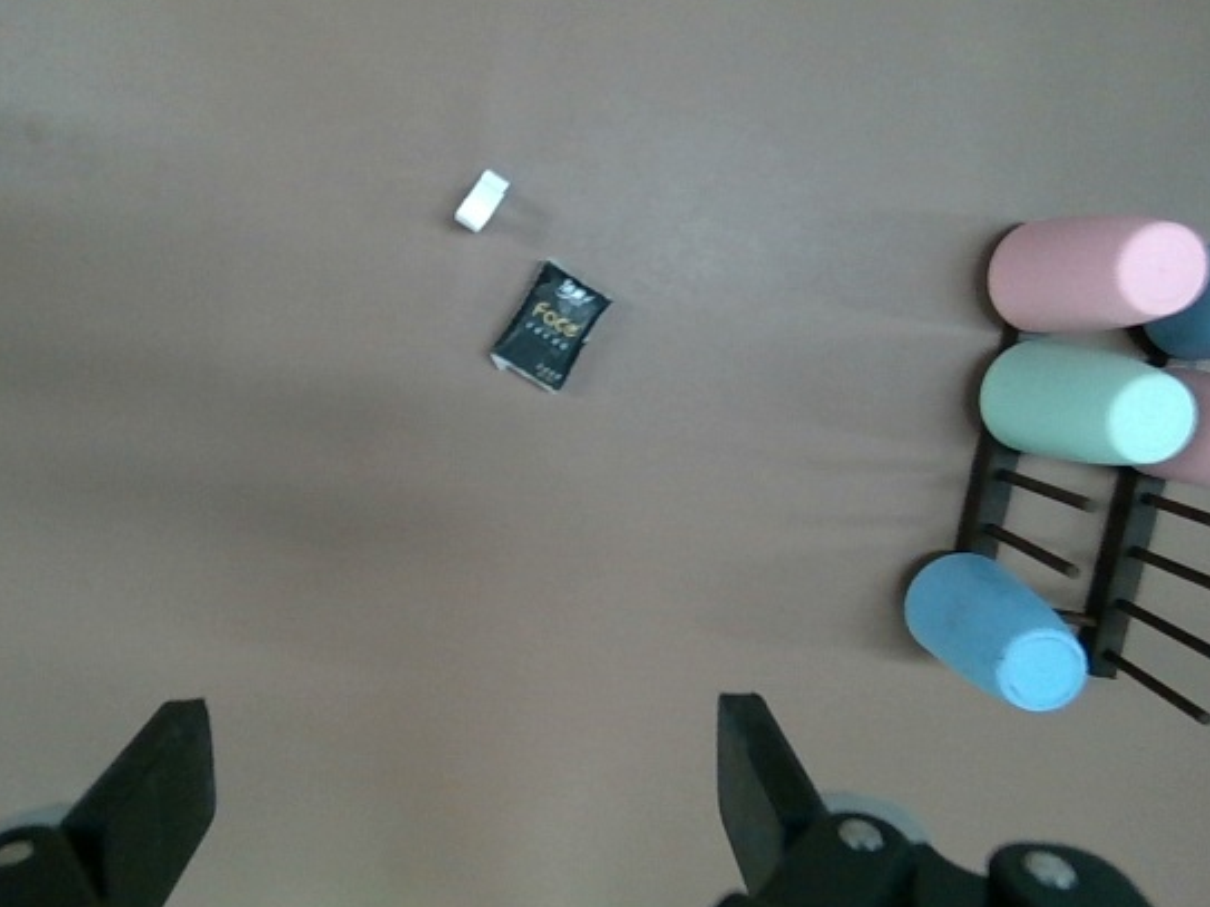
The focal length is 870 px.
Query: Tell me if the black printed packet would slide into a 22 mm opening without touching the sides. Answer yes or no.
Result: No
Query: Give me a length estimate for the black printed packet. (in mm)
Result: 75 mm
